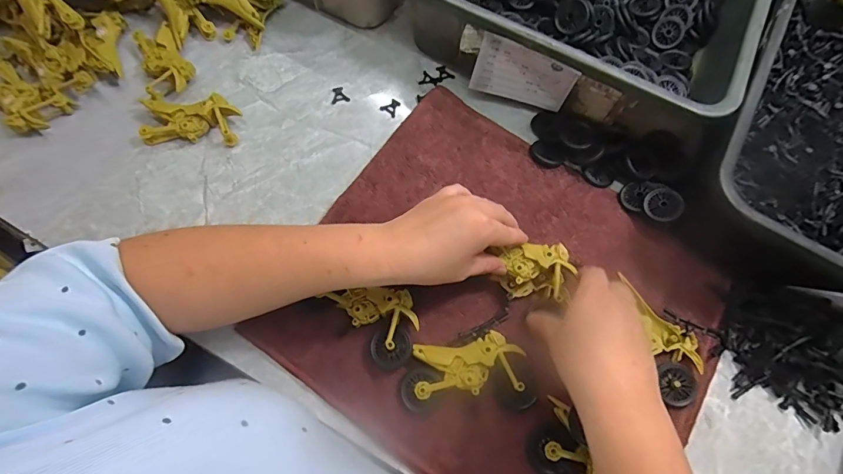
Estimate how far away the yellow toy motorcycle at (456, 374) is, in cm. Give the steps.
Edges: (405, 377), (526, 354)
Physical span ≈ 10.8 cm
Span in the image = sqrt((526 - 405)^2 + (377 - 354)^2) = 123 px
Focal length ≈ 420 px
Depth = focal length * physical span / span in the image = 420 * 10.8 / 123 = 36.9 cm
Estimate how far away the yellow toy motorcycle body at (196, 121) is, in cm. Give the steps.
Edges: (138, 132), (237, 137)
Physical span ≈ 10.6 cm
Span in the image = sqrt((237 - 138)^2 + (137 - 132)^2) = 99 px
Depth = focal length * physical span / span in the image = 420 * 10.6 / 99 = 45.0 cm
